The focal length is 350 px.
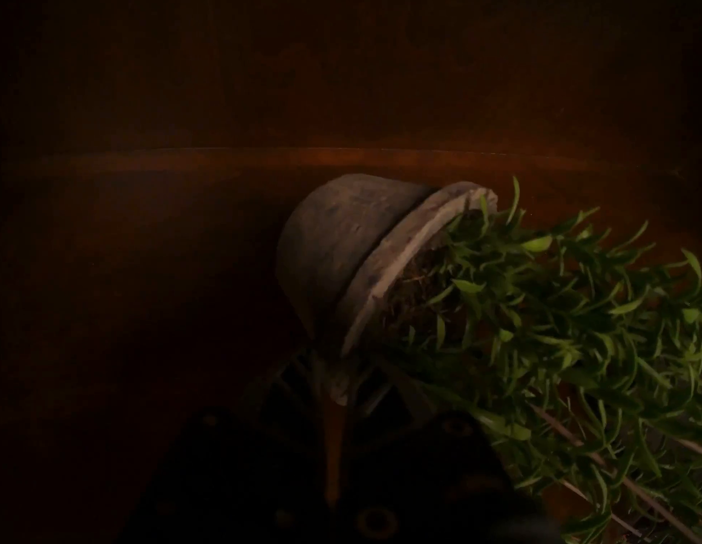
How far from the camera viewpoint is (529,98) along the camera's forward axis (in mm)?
260

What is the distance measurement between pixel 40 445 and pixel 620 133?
526 millimetres

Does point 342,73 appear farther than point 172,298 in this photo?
Yes

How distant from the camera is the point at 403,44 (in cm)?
19.2

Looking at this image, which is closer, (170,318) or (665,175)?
(170,318)

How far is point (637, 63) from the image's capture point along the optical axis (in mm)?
252

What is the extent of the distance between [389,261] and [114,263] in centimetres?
13.8

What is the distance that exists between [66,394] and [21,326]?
1.58 inches

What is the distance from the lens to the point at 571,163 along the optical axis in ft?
1.169

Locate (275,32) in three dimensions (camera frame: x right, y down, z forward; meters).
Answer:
(-0.038, -0.123, 0.164)

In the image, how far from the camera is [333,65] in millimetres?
190

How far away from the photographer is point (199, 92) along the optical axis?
0.585 ft

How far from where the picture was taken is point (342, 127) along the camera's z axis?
0.233 meters

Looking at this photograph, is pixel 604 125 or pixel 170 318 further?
pixel 604 125

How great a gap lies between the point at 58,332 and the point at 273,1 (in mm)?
184

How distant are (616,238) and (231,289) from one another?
34.6cm

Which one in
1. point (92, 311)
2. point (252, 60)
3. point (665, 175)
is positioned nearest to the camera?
point (92, 311)

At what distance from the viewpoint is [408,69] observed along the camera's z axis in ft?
0.685

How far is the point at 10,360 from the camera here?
0.123m

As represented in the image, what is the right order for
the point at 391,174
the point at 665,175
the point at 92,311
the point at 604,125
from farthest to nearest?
the point at 665,175
the point at 604,125
the point at 391,174
the point at 92,311

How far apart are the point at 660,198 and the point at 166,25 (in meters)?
0.563

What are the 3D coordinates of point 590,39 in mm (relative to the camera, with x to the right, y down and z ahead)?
(179, -170, 221)

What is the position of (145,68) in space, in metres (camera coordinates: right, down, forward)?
(-0.104, -0.103, 0.156)
